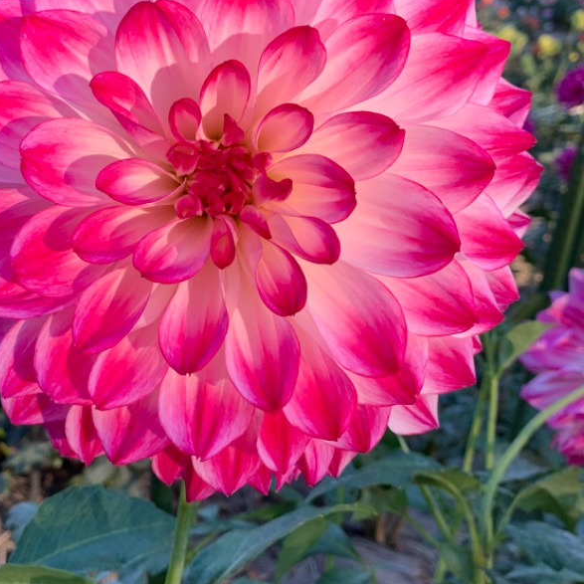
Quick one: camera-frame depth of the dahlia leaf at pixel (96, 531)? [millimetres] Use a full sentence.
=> Looking through the camera, the dahlia leaf at pixel (96, 531) is about 530 mm away.
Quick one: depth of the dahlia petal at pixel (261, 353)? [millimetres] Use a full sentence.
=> Looking through the camera, the dahlia petal at pixel (261, 353) is about 426 mm away.
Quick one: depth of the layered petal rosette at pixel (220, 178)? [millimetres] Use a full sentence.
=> Looking through the camera, the layered petal rosette at pixel (220, 178) is about 442 mm away.
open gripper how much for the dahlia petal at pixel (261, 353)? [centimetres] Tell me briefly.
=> The dahlia petal at pixel (261, 353) measures 2.3 cm across.
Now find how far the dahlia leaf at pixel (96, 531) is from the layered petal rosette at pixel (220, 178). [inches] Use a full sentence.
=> Measured in 3D, the distance from the layered petal rosette at pixel (220, 178) to the dahlia leaf at pixel (96, 531) is 6.4 in.
